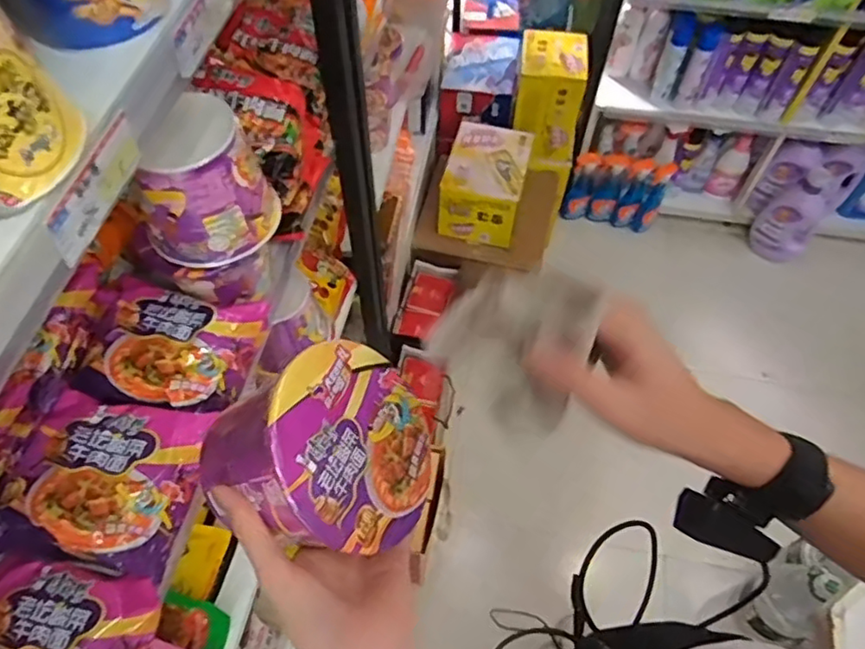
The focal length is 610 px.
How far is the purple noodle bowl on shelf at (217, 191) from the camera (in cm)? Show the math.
Edges: (180, 95), (261, 247)
Real span ~ 16.3 cm
Apparent span = sqrt((261 - 180)**2 + (247 - 95)**2) = 172 px
Depth = focal length * real span / apparent span = 610 * 16.3 / 172 = 57.8 cm
